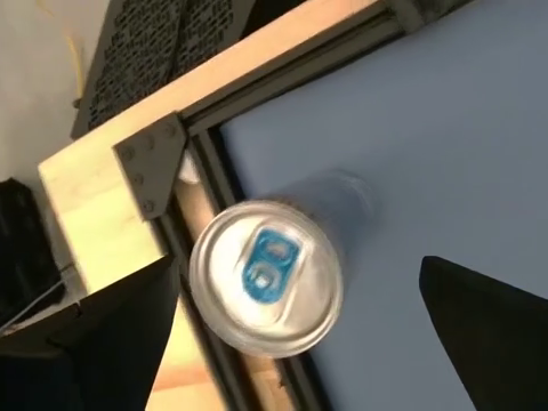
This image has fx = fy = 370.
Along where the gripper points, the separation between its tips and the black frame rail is 17.0 cm.
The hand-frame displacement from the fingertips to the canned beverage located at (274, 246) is 0.7 cm left, 0.0 cm up and 1.9 cm forward.
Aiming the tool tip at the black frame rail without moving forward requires 9.5 cm left and 0.3 cm up.
